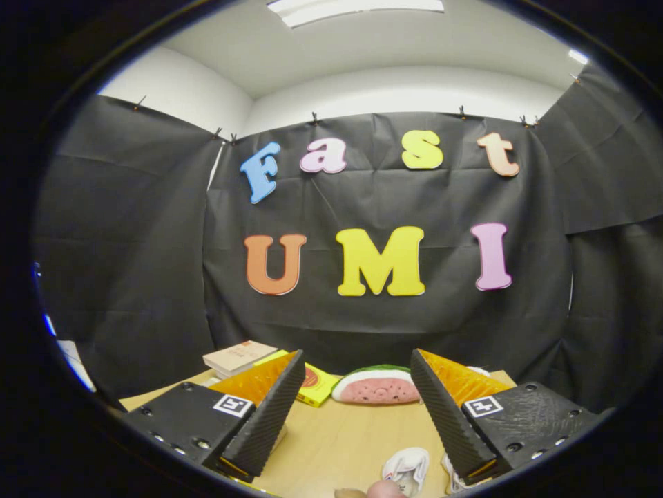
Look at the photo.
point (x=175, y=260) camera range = 95.8cm
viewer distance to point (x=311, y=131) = 109.7cm
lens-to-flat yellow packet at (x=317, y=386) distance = 59.3cm
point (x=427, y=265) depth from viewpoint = 81.5cm
